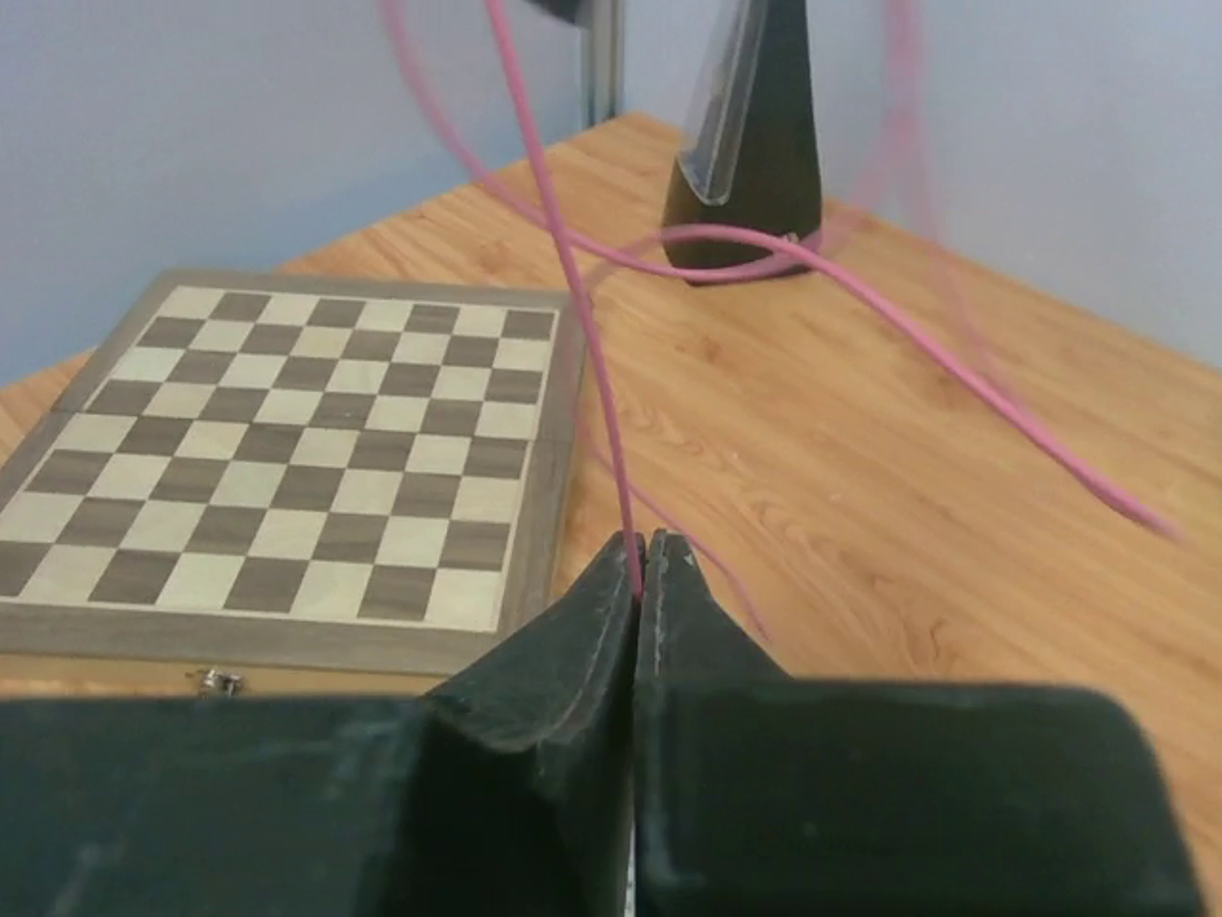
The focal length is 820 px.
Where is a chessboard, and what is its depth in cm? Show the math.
Position in the image: (268, 514)
Endpoints: (3, 466), (563, 499)
Span in the image = √((563 - 3)² + (499 - 466)²) = 561 px
Actual span ≈ 28.8 cm
Depth = focal length × actual span / span in the image = 820 × 28.8 / 561 = 42.1 cm
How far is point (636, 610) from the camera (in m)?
0.11
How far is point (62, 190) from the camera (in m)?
0.49
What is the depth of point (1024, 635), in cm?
41.8
